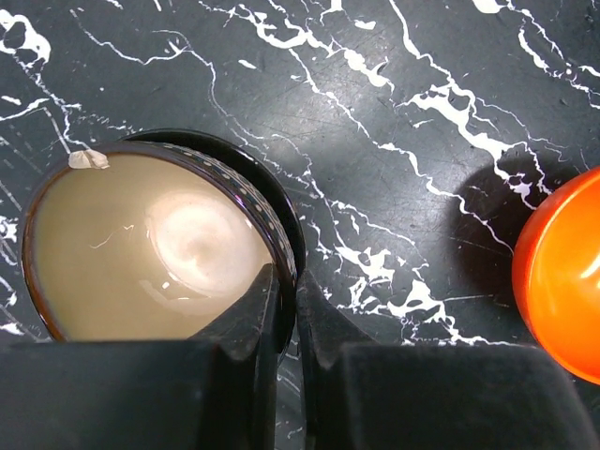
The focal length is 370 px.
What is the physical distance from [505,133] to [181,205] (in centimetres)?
18.4

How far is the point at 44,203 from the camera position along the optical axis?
13.1cm

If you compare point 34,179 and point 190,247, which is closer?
point 190,247

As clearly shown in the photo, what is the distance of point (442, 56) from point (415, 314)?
0.153 meters

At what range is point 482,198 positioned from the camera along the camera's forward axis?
0.713 ft

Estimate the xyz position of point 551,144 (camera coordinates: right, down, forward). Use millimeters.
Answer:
(150, -48, 211)

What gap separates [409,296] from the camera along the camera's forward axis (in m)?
0.229

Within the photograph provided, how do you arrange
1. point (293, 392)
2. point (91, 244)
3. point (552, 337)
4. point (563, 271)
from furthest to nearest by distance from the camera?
point (293, 392) → point (563, 271) → point (552, 337) → point (91, 244)

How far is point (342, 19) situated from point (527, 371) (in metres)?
0.212

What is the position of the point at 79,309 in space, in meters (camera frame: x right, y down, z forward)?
(-0.087, 0.033, 0.147)

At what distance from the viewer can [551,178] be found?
0.703 feet

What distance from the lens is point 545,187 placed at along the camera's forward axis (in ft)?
0.707

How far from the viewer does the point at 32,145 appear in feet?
0.710

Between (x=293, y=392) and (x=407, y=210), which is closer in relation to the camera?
(x=407, y=210)

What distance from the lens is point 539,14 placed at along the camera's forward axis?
0.199 meters

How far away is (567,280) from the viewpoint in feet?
0.686

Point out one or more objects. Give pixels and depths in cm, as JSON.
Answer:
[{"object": "red-orange bowl", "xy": [562, 282], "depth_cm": 20.8}]

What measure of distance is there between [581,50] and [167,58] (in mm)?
231
